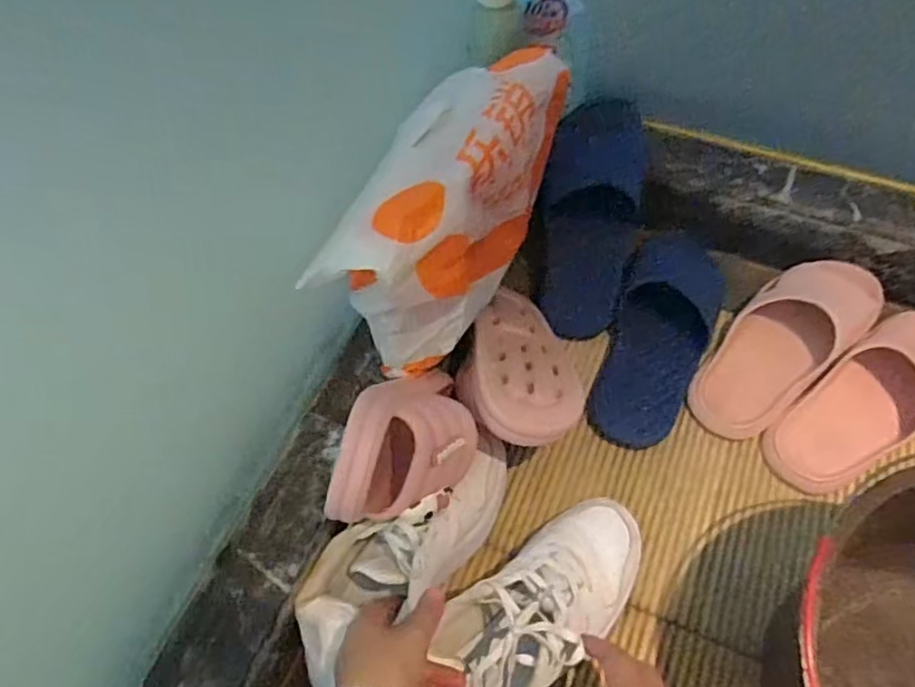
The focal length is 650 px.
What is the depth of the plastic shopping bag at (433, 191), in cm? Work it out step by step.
Opposite edges: (560, 58), (373, 343)
Actual size ≈ 29.8 cm
Apparent size = sqrt((560 - 373)^2 + (343 - 58)^2) = 341 px
Depth = focal length * actual size / apparent size = 650 * 29.8 / 341 = 56.8 cm
